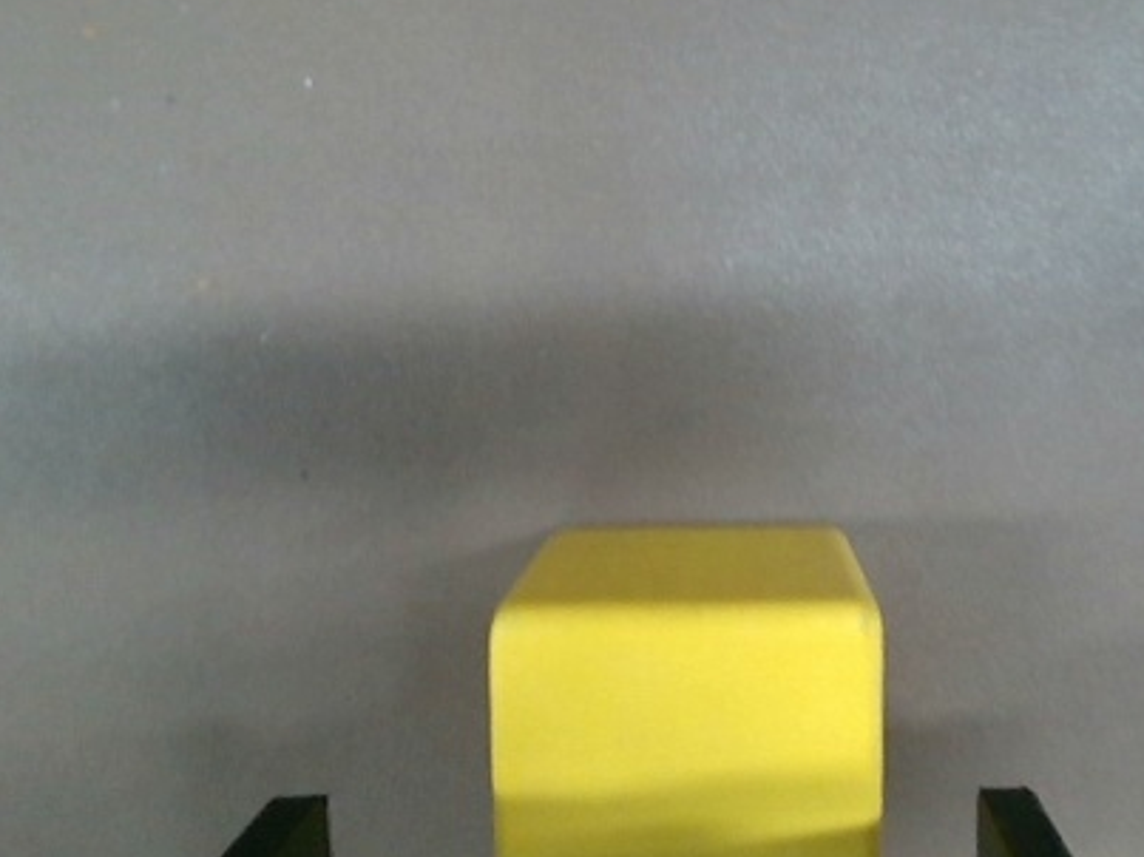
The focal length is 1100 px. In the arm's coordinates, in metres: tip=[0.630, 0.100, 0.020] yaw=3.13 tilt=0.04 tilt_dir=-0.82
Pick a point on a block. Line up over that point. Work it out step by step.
Block: pixel (688, 742)
Spot straight below the gripper: (655, 812)
Gap right in the image: about 0.007 m
Gap up in the image: about 0.021 m
Image right, in the arm's axes = (cos(yaw), sin(yaw)) = (cos(3.13), sin(3.13)) = (-1.000, 0.012)
Image up, in the arm's axes = (-sin(yaw), cos(yaw)) = (-0.012, -1.000)
Move = gap right * image right + gap up * image up = 0.007 * (-1.000, 0.012) + 0.021 * (-0.012, -1.000) = (-0.007, -0.021) m
New position = tip + move = (0.630, 0.100) + (-0.007, -0.021) = (0.623, 0.079) m
Distance to move = sqrt((-0.007)^2 + (-0.021)^2) = 0.022 m
Lined up already (within 0.02 m)? 0.022 >= 0.02, so no
